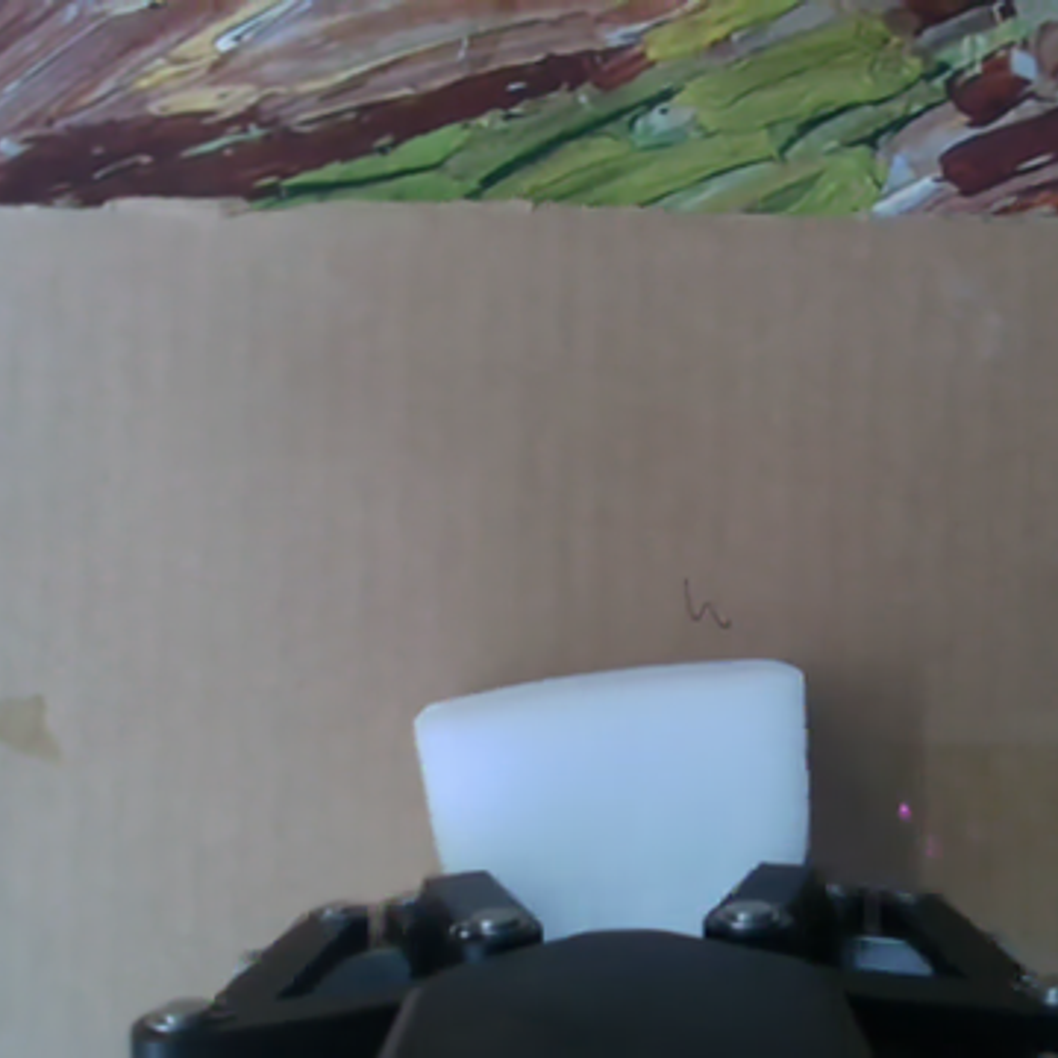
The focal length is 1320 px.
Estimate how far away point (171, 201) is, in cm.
27.2
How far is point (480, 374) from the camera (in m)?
0.27
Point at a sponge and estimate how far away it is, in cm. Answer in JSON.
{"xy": [615, 780], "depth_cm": 20.1}
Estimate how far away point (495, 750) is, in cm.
20.4
